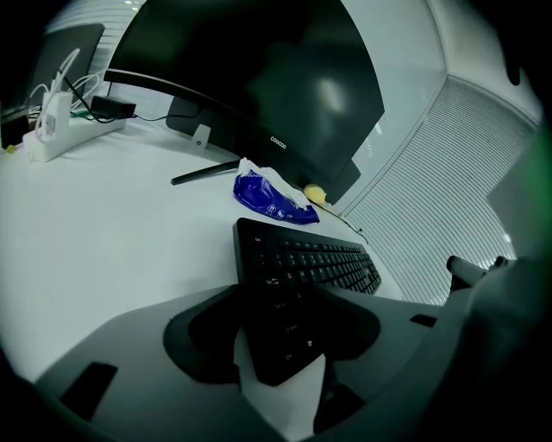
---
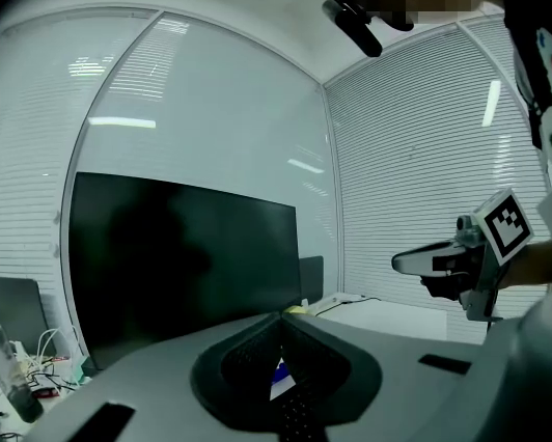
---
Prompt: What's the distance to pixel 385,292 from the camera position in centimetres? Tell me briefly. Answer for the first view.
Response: Somewhere near 30.5 centimetres.

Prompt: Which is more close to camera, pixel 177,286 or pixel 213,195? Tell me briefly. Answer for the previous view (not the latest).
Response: It's pixel 177,286.

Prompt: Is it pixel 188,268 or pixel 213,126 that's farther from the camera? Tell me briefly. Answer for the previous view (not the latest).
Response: Pixel 213,126 is further away.

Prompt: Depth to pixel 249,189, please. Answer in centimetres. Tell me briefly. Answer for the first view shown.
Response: It's about 20.0 centimetres away.

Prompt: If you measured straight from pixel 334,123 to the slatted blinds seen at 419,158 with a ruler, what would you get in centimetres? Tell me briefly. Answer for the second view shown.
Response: Just about 65.9 centimetres.

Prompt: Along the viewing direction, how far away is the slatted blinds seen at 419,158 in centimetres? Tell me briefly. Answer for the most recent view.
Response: 60.5 centimetres.

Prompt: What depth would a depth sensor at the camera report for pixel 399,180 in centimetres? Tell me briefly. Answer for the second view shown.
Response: Estimated at 69.7 centimetres.

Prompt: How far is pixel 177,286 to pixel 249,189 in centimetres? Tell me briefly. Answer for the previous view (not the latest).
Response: It's about 15.9 centimetres.

